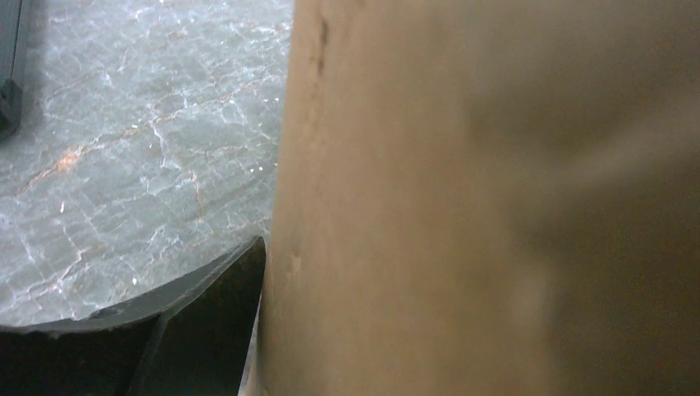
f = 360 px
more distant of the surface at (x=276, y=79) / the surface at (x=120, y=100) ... The surface at (x=276, y=79)
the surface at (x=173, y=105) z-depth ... 29.8 cm
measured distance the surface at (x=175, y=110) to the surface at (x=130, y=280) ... 14.4 cm
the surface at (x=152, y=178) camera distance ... 26.6 cm
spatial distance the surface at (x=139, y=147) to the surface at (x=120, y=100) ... 4.8 cm
